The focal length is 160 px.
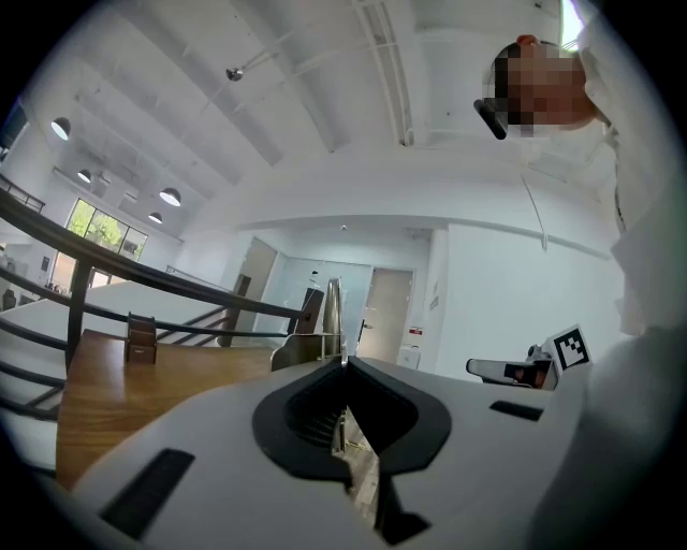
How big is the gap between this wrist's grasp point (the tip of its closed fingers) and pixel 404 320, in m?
3.399

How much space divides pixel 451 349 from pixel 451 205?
1.329 meters

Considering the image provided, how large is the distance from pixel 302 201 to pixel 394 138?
1600 millimetres

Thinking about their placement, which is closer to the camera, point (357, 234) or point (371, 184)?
point (371, 184)

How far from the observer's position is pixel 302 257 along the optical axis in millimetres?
4453

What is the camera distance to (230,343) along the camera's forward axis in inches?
84.08

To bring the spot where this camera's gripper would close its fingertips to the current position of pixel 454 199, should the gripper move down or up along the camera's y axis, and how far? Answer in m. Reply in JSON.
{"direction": "up", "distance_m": 0.840}

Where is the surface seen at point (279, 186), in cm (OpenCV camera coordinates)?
(-112.5, -160.7, 257.4)

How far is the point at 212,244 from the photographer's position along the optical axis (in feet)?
11.395

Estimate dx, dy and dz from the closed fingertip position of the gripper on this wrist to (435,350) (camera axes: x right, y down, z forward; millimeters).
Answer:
(781, 581, 1104)

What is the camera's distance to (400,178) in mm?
1688

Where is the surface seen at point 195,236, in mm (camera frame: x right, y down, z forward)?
(-4769, -1293, 4148)

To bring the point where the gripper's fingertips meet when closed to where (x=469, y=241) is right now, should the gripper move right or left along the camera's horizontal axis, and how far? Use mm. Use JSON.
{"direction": "right", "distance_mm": 1142}

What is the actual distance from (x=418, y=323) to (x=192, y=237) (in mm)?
6824

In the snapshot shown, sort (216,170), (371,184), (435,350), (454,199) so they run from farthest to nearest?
(216,170) → (371,184) → (454,199) → (435,350)

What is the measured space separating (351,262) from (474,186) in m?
2.884

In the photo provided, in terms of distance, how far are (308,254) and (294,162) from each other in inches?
91.38

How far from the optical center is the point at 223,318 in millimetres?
2108

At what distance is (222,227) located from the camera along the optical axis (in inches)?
117.78

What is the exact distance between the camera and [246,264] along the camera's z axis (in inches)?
135.81

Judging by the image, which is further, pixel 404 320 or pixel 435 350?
pixel 404 320

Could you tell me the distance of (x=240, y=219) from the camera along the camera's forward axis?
2725 mm

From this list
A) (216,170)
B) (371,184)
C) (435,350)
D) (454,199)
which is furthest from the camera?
(216,170)

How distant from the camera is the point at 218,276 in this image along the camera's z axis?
2.933 meters

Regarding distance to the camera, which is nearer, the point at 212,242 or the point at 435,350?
the point at 435,350

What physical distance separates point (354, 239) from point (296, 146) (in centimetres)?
242.7

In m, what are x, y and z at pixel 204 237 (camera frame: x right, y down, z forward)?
(-3.983, -1.115, 3.795)
